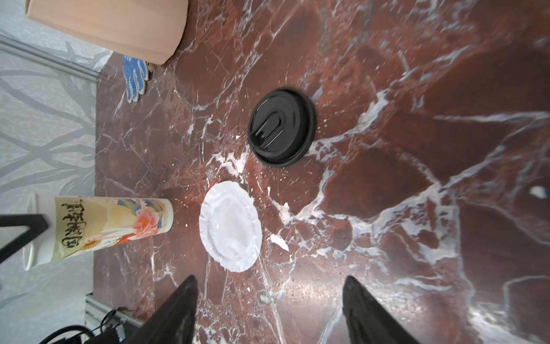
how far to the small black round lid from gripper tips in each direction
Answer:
Move 0.013 m to the right, 0.034 m up and 0.152 m forward.
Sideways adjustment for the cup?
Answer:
Roughly 0.241 m to the left.
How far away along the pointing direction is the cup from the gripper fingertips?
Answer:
Around 0.141 m to go.
